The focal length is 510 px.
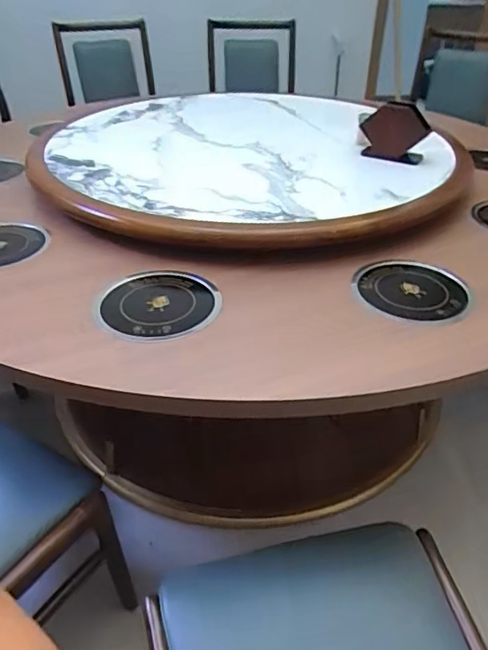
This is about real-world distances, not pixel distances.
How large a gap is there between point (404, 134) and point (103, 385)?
1.062 m

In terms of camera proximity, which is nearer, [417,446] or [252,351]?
[252,351]

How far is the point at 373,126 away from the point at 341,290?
58.2 centimetres

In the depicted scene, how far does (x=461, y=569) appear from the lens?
5.687 feet

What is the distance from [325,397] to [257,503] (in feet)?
2.902

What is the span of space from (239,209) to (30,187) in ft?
1.632

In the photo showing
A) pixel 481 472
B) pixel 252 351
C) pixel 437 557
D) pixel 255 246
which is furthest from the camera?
pixel 481 472

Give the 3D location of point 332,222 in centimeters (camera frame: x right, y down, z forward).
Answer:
(17.6, -20.4, 102.0)

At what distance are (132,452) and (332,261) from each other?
0.865 m

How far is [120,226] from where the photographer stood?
101.1 cm

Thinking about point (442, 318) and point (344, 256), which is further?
point (344, 256)

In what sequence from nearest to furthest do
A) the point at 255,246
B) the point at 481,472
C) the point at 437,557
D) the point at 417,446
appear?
the point at 437,557
the point at 255,246
the point at 417,446
the point at 481,472

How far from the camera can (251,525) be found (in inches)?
52.02

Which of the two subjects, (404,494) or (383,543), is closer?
(383,543)

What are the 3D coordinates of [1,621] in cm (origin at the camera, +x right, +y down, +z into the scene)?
(-11.5, 14.0, 24.3)

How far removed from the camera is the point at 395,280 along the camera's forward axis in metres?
0.978

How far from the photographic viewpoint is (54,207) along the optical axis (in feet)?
3.608

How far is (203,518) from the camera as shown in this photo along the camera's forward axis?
4.401 ft

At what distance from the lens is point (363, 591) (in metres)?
0.871

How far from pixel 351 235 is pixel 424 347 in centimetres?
30.6

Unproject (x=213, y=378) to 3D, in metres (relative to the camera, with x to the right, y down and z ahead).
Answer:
(-0.044, 0.076, 0.730)

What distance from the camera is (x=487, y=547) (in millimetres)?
1714

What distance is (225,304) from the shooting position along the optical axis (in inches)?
38.26
